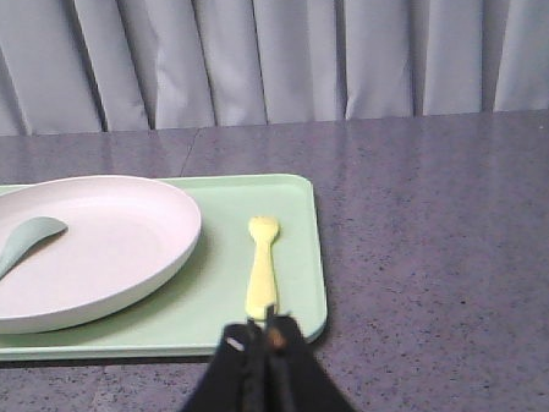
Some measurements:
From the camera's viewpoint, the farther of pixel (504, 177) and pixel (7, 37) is pixel (7, 37).
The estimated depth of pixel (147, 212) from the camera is 0.553 meters.
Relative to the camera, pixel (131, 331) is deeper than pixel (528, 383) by 0.055 meters.
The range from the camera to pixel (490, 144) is 0.683 meters.
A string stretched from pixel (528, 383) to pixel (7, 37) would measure 0.689 meters.
